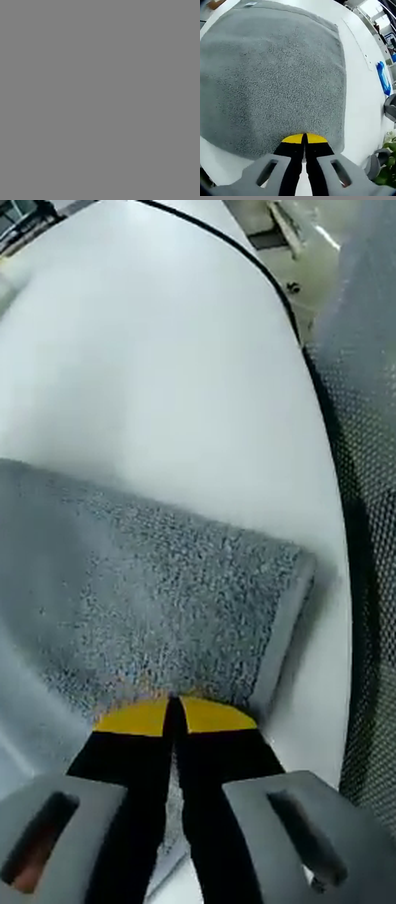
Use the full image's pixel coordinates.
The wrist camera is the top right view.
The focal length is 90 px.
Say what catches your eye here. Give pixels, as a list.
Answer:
- plant (395,157)

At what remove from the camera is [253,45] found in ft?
0.36

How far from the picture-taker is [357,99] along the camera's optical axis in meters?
0.17

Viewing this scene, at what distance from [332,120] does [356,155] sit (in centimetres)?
16.3

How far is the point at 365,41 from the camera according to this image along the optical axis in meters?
0.28

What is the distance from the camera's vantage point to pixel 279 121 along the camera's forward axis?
4.34 inches

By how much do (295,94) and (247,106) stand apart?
7.0cm

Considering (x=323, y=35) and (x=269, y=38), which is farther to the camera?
(x=323, y=35)

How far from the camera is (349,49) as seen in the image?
189 millimetres

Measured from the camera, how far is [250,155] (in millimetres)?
89

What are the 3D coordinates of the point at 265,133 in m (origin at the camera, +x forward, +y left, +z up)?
(0.102, 0.043, -0.047)

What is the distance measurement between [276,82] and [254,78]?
0.109ft

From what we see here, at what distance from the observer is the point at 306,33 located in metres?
0.14

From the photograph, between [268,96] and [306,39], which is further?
[306,39]

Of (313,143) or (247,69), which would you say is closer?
(313,143)

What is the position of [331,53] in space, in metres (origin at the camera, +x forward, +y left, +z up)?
(0.156, -0.070, 0.095)

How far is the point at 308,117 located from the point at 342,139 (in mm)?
93

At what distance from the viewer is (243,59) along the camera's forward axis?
0.10 meters
